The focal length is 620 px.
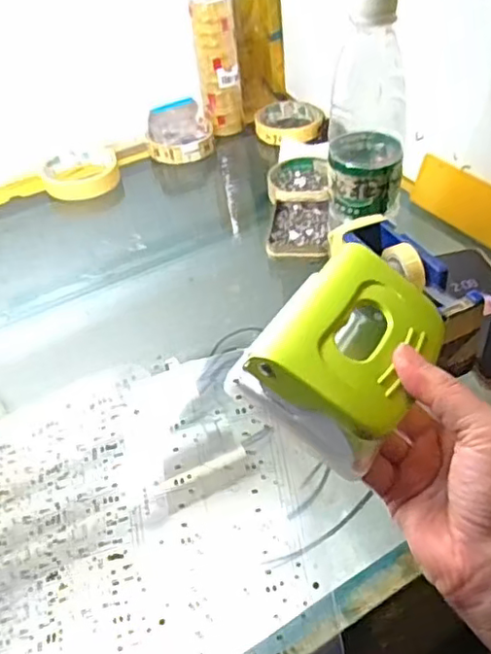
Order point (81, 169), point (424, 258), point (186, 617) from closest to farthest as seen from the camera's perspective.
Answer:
point (186, 617) → point (424, 258) → point (81, 169)

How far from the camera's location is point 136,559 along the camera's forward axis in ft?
0.868

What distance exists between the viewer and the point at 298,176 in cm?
71.9

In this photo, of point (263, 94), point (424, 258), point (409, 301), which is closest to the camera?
point (409, 301)

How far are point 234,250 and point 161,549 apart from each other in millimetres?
715

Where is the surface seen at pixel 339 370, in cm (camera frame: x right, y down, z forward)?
(4.2, 2.0, 27.2)

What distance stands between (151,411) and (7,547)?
95 mm

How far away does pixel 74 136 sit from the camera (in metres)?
0.801

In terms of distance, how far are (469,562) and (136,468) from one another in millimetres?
158

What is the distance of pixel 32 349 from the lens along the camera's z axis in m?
0.837

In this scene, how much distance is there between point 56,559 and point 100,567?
2.5 centimetres

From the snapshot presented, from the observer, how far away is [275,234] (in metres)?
0.631

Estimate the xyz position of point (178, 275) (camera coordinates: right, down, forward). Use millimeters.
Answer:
(-95, -71, 927)

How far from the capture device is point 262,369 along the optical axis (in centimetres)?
27.3

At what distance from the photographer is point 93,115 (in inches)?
31.96

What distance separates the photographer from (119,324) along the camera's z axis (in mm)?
842

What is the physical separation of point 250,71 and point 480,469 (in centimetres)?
77.2

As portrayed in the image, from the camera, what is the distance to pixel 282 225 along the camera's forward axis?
643mm

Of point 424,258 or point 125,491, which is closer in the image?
point 125,491

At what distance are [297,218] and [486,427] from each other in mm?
437

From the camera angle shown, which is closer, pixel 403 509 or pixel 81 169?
pixel 403 509

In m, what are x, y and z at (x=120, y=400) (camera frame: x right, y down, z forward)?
(-0.061, 0.038, 0.311)

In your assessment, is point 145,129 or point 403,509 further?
point 145,129
